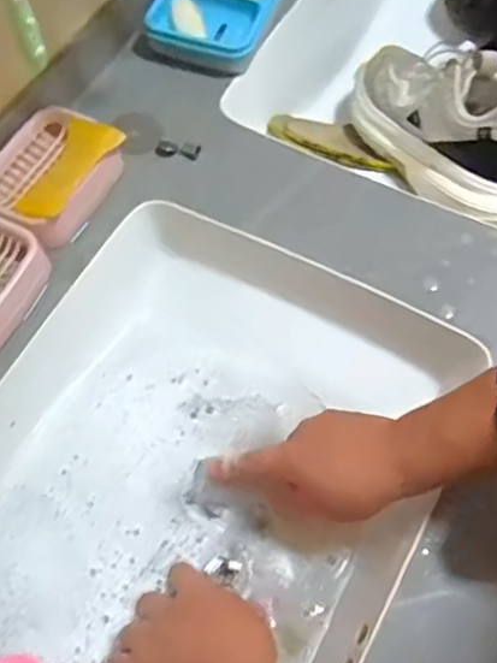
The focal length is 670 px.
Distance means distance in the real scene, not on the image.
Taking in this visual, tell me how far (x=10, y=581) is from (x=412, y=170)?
542 mm

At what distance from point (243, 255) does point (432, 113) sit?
245 millimetres

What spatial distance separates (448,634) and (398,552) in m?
0.068

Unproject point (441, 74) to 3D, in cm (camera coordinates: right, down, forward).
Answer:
(18.9, -25.2, 66.7)

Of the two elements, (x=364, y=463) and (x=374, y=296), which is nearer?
(x=364, y=463)

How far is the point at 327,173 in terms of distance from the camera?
0.620 metres

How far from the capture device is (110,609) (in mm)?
531

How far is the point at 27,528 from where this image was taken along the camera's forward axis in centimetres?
56.2

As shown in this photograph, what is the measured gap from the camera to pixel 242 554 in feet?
1.812

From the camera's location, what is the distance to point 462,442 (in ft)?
1.409

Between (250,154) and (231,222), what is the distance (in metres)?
0.074

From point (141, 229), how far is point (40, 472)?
0.774 ft

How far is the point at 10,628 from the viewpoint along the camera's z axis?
530 mm

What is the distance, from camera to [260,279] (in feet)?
2.031

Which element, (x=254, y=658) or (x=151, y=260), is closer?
(x=254, y=658)

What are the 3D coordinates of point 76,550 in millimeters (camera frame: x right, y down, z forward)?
(-143, 182, 553)

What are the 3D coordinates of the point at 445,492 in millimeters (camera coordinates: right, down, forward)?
(141, 115, 477)

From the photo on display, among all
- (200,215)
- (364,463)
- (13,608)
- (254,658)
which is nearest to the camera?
(254,658)

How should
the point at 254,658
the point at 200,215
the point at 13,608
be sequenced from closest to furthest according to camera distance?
the point at 254,658
the point at 13,608
the point at 200,215

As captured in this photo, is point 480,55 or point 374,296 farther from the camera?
point 480,55

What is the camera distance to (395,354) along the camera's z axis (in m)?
0.603

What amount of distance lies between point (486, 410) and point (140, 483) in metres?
0.301

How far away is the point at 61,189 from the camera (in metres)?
0.595
